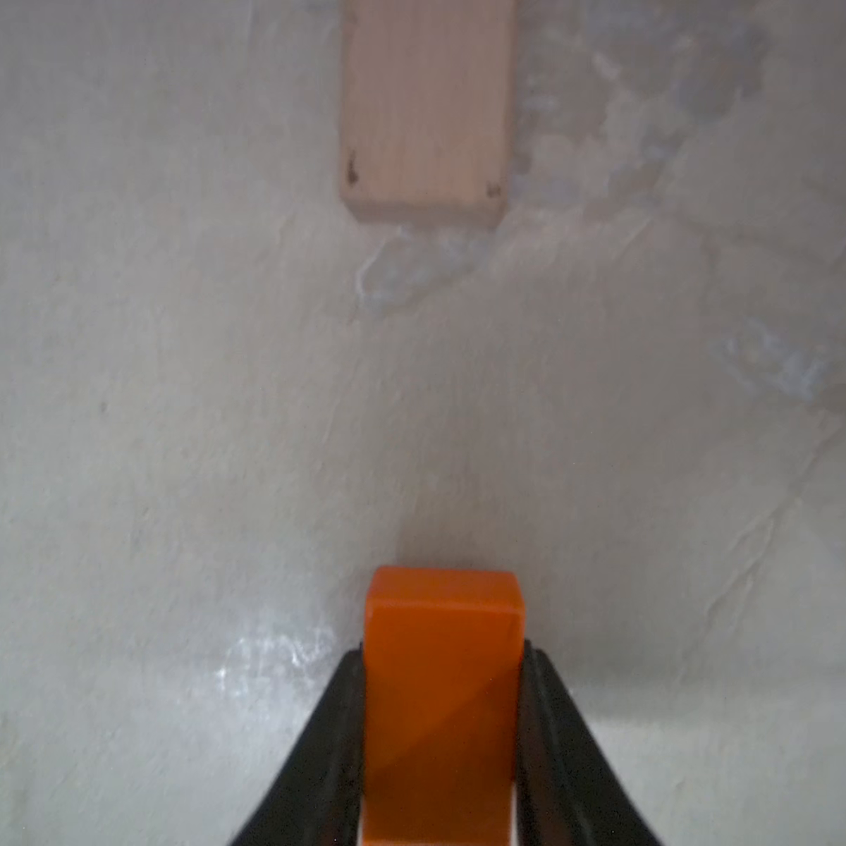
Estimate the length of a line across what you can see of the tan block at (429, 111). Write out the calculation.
True size ≈ 3.0 cm
Opposite edges: (339, 109), (513, 114)
Size in pixels = √((513 - 339)² + (114 - 109)²) = 174 px
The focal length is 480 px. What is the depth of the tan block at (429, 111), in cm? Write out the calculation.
Distance = focal length · true size / size in pixels = 480 · 3.0 / 174 = 8.3 cm
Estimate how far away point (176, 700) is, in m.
0.108
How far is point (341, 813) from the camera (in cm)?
7.5
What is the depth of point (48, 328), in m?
0.100
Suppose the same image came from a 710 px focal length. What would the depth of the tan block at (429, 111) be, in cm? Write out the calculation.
Distance = focal length · true size / size in pixels = 710 · 3.0 / 174 = 12.2 cm
